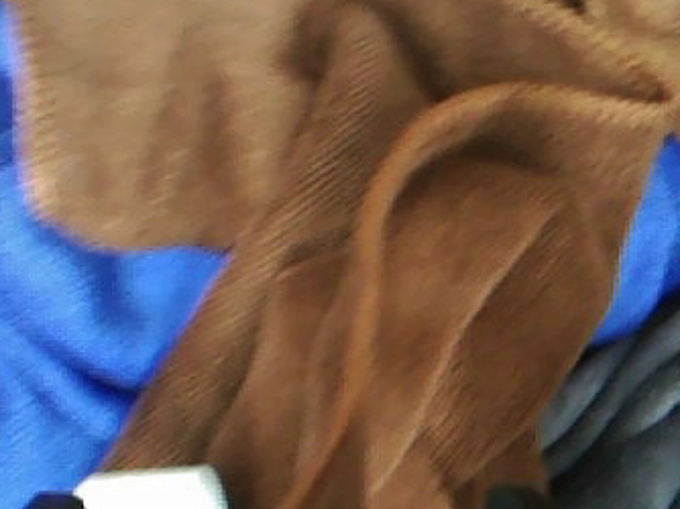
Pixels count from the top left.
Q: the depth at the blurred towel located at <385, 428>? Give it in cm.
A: 17
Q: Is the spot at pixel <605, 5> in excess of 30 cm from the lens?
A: no
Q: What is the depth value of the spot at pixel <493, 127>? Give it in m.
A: 0.19
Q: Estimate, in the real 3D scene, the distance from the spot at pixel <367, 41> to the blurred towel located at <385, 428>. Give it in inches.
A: 3
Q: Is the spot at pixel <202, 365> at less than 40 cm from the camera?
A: yes
